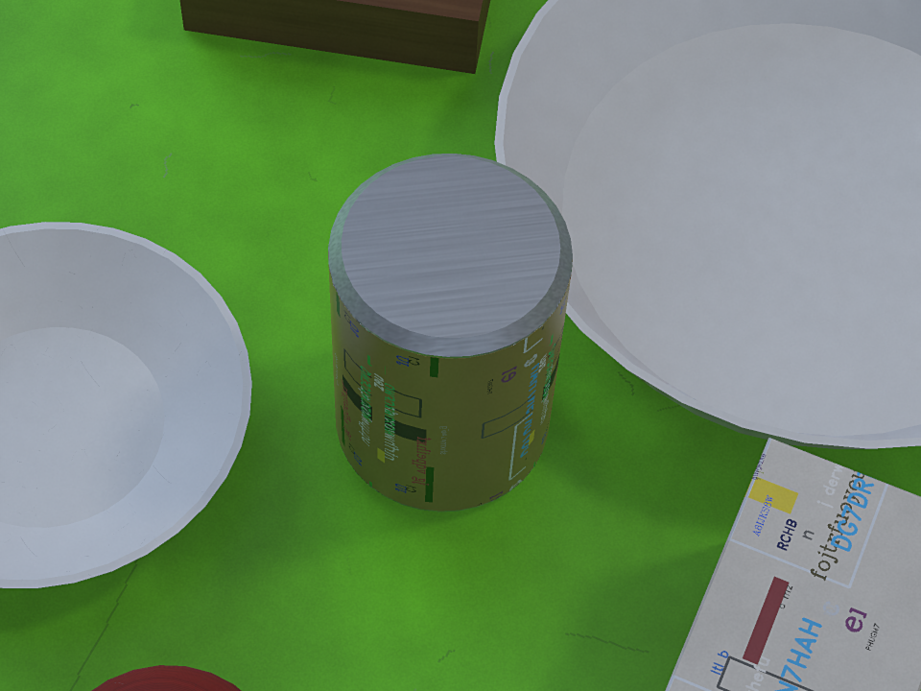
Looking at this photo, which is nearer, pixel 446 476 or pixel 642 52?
pixel 446 476

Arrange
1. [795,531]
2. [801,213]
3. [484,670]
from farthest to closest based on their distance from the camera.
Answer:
[801,213] → [484,670] → [795,531]

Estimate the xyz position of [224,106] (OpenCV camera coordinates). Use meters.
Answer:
(-0.090, -0.092, 0.752)

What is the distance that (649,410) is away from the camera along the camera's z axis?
2.259ft

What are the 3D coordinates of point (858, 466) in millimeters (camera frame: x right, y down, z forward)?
(138, 42, 679)

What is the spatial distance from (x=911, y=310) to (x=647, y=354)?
0.325ft

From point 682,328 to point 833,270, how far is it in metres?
0.063

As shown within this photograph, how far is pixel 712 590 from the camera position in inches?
22.56

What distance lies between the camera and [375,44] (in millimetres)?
759

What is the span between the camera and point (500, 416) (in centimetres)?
61.2

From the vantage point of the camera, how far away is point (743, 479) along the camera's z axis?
675mm

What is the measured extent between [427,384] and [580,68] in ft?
0.658

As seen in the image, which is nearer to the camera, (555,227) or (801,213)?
(555,227)

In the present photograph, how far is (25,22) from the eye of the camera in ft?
2.526

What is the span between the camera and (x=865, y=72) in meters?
0.765

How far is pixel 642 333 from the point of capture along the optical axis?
700mm

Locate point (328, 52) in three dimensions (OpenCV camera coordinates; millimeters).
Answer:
(-52, -115, 767)

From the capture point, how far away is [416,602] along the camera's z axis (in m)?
0.648

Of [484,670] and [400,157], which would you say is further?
[400,157]

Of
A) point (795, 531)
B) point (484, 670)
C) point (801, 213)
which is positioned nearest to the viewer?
point (795, 531)

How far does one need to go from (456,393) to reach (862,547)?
12.9cm

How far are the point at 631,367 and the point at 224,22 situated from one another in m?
0.231
